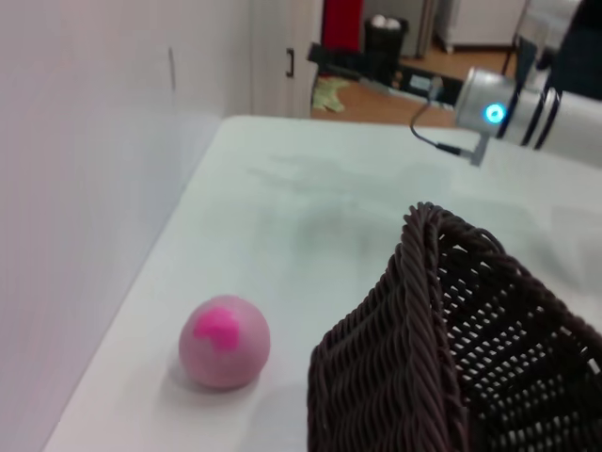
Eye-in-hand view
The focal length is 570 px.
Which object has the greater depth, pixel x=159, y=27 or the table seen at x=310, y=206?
Of pixel x=159, y=27 and the table seen at x=310, y=206, the one farther from the camera is the table seen at x=310, y=206.
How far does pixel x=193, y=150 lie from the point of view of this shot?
The camera's distance to pixel x=193, y=150 comes out to 66.4 cm.
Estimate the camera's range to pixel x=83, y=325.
In camera coordinates, pixel x=83, y=325 has a depth of 41.5 cm.
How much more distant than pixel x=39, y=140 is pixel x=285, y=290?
The depth gap between pixel x=39, y=140 and the farther pixel x=285, y=290 is 18.9 cm.
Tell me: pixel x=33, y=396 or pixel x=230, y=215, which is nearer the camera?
Between pixel x=33, y=396 and pixel x=230, y=215, the one more in the foreground is pixel x=33, y=396.
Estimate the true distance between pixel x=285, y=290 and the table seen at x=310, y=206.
distance from pixel x=285, y=290 to the table seen at x=310, y=206 is roughly 14.9 cm
